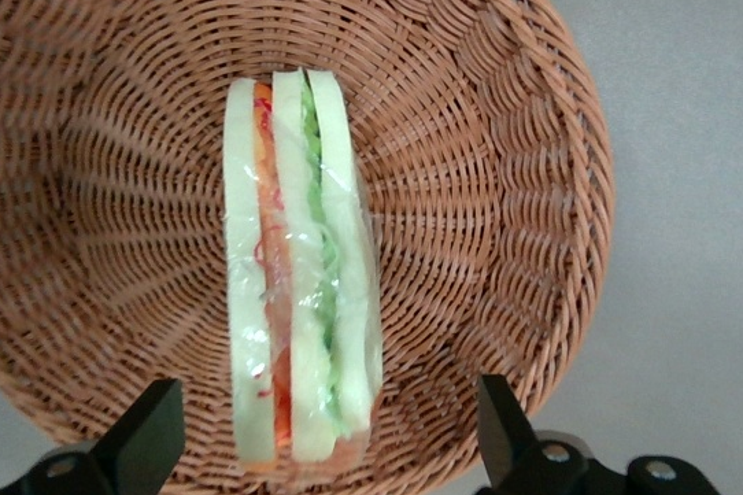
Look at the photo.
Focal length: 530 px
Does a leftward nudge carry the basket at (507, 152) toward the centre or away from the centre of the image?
Toward the centre.

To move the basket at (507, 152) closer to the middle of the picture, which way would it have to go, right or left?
Left.

